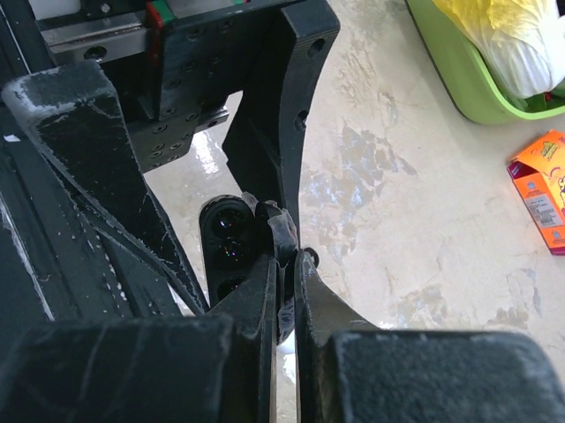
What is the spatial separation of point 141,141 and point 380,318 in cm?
35.6

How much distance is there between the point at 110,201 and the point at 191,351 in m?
0.094

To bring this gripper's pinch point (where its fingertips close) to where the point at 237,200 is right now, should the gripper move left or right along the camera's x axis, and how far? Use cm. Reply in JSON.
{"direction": "left", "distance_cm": 2.0}

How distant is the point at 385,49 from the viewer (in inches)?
18.77

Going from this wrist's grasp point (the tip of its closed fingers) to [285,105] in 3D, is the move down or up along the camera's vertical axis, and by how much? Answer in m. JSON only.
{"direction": "up", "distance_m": 0.061}

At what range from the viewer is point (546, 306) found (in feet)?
1.641

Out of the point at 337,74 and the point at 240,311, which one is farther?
the point at 337,74

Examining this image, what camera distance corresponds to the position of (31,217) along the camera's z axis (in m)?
0.318

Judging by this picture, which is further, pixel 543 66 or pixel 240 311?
pixel 543 66

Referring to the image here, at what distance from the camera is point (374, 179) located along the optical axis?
0.441 metres

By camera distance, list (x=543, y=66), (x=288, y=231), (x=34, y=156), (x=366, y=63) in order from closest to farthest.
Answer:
(x=288, y=231) < (x=34, y=156) < (x=543, y=66) < (x=366, y=63)

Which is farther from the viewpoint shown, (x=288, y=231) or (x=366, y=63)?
(x=366, y=63)

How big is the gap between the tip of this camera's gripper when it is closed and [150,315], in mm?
249

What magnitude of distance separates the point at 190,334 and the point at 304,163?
0.389 m

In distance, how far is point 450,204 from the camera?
0.473 m

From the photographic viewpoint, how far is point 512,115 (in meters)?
0.429

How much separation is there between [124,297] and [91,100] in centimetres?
29.6

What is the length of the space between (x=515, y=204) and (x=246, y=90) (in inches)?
19.93

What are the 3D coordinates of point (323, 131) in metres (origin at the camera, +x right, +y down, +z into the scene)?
(0.042, -0.105, 0.429)

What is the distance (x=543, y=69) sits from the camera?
1.277 ft

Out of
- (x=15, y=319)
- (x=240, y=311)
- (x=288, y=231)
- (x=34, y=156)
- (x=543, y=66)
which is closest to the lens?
(x=240, y=311)

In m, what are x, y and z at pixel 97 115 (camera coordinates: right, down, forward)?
(-0.048, -0.026, 0.087)

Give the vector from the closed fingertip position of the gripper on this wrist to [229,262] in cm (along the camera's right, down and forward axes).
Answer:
(-2.5, 0.2, 0.0)

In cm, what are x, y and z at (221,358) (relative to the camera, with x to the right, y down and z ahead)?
(-0.8, 1.6, 3.8)

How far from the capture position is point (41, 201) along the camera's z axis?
1.059 ft

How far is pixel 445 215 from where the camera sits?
467 millimetres

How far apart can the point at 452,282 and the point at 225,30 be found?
17.49 inches
